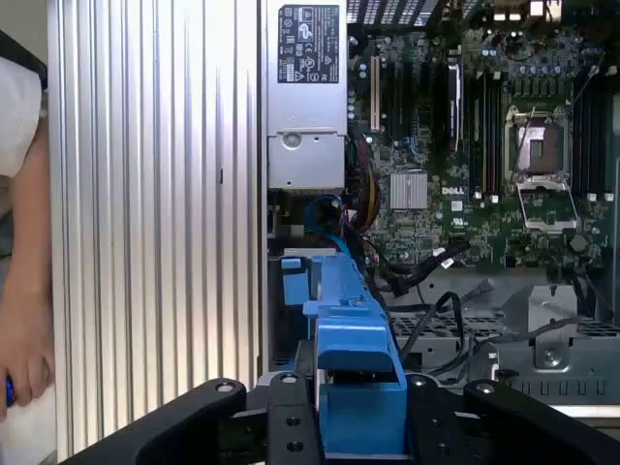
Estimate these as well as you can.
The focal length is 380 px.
how far away is the blue carrier at x=355, y=369 from the camera in this shot
Give it in inches. Reply in plain English.
Estimated at 4.1 inches.
Tell me the distance from the viewpoint to the spot at x=1, y=205. Give it in inches. Reply in plain English.
Estimated at 22.5 inches.
Do you think the spot at x=275, y=130 or the spot at x=215, y=131 is closer to the camera? Reply in plain English.
The spot at x=275, y=130, I think.
The spot at x=231, y=372 closer than 8 inches to the lens?
nope
